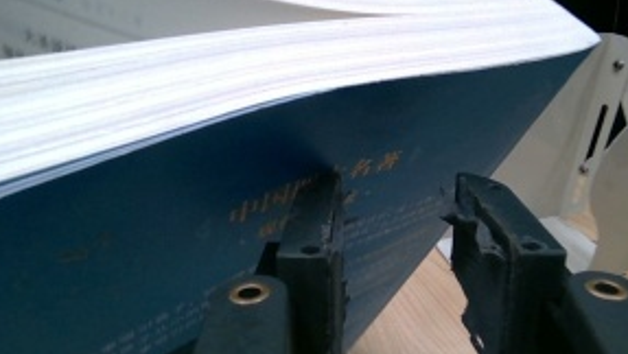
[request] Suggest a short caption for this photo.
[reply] Gripper fingers beside a thick blue book
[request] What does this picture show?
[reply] A thick book with a dark blue cover and white pages is seen close up, with your black gripper fingers in front of it.
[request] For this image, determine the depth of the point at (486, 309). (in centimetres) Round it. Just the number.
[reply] 8
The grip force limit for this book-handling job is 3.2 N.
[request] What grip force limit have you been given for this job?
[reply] The grip force limit is 3.2 N.
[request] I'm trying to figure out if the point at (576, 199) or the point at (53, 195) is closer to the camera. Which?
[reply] point at (53, 195)
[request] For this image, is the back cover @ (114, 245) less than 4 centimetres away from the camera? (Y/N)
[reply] N
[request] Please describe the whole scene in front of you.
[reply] A thick book with a dark blue cover and orange-gold Chinese lettering fills much of the view, its white page edges along the top. Your two black gripper fingers reach in from the bottom, and the right one has a ragged, worn-looking edge. Behind them are a light wood-like surface and some off-white parts with a dark slot and screws.
